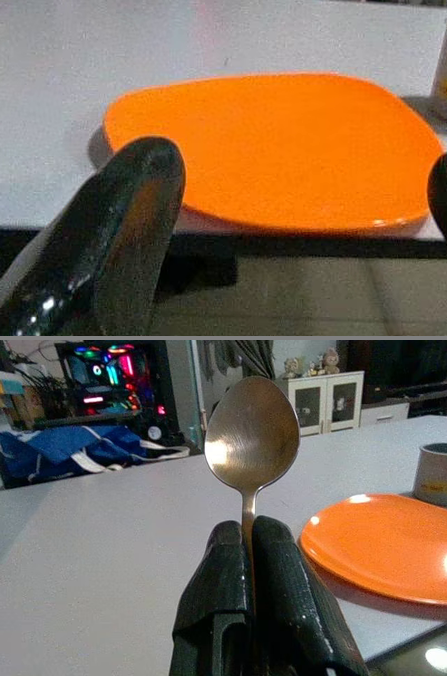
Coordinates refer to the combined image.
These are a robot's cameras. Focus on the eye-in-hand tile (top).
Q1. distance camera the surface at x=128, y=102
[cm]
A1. ~33.5 cm

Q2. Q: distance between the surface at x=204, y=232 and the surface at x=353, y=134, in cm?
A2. ~14.7 cm

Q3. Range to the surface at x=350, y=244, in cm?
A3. ~22.4 cm

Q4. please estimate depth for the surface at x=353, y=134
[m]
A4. ~0.318 m

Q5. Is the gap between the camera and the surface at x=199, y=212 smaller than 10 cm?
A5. nope

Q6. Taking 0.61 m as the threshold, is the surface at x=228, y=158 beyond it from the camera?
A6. nope

